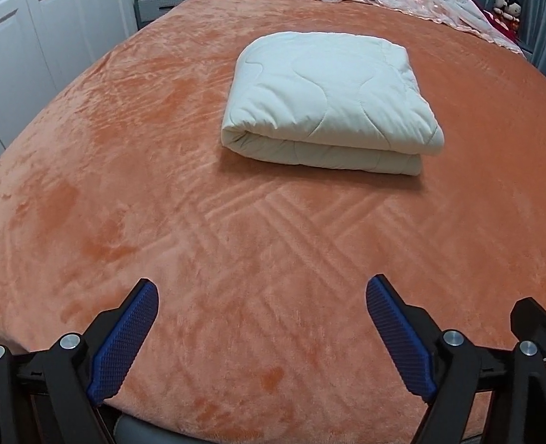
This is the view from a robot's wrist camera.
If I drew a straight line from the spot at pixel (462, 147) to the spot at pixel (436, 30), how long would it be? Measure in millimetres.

roughly 926 millimetres

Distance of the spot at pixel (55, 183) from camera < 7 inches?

no

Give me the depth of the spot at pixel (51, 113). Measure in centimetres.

roughly 44.0 centimetres

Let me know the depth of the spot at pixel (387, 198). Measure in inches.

roughly 13.1 inches

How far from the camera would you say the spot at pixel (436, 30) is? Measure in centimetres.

roughly 91.0 centimetres

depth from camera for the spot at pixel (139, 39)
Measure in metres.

roughly 0.673 metres

